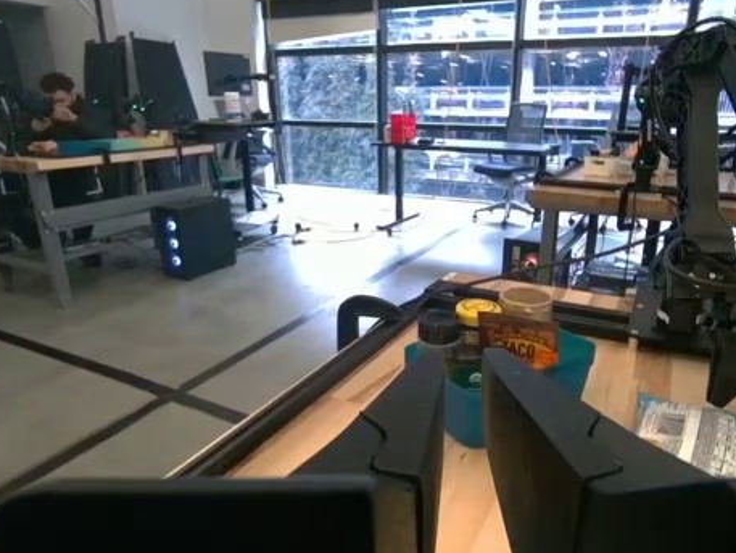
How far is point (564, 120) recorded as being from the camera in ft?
14.857

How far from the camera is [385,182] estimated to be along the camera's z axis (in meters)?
5.523

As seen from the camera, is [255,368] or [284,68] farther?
[284,68]

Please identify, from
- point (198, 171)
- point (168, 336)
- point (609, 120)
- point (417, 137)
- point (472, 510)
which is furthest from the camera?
point (417, 137)

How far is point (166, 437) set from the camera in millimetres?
2008

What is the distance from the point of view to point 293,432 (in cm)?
53.8

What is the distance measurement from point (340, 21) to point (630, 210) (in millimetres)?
4423

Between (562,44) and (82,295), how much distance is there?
13.812ft

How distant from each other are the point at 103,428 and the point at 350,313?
1.718 meters

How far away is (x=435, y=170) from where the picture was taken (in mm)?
5358

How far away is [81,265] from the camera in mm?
4116

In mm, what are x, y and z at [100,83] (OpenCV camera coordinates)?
(-2040, -1485, 4226)

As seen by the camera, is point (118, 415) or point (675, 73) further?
point (118, 415)

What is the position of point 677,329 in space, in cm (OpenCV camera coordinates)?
(41.7, 7.2, 66.1)

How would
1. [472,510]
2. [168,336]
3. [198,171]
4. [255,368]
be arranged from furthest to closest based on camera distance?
[198,171]
[168,336]
[255,368]
[472,510]

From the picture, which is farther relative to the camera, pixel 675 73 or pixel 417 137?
pixel 417 137

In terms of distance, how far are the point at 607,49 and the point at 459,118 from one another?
4.683 ft

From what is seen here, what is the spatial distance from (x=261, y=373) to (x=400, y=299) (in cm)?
111.9

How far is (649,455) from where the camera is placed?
0.059 metres

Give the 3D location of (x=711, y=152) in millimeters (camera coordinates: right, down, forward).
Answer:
(433, -157, 615)

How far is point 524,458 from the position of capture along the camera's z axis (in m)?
0.075

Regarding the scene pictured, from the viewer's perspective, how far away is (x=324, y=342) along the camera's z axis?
2.733 metres

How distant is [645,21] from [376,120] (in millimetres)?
2602
